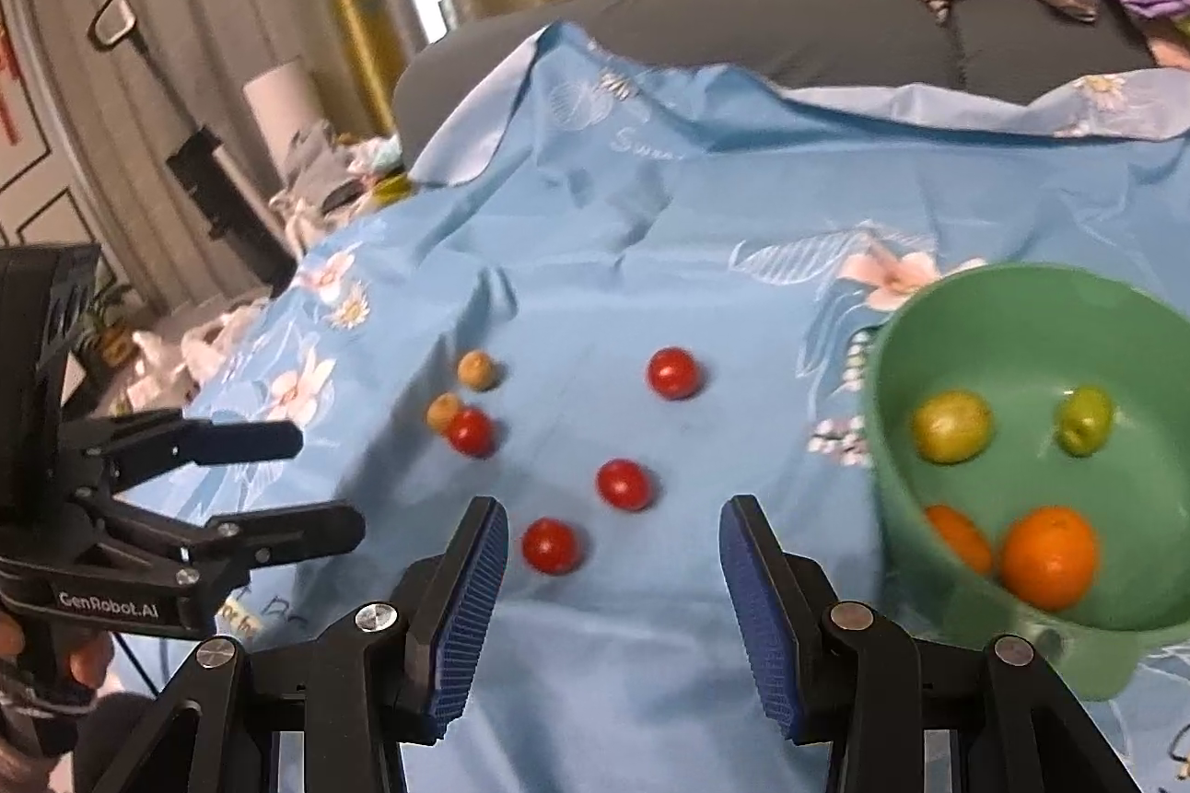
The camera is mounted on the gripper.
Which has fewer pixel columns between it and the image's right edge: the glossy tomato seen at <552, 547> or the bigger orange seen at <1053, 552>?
the bigger orange
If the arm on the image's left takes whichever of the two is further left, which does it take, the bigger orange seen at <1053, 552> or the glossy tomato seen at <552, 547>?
the glossy tomato
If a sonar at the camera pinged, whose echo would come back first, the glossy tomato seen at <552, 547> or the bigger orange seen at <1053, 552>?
the bigger orange
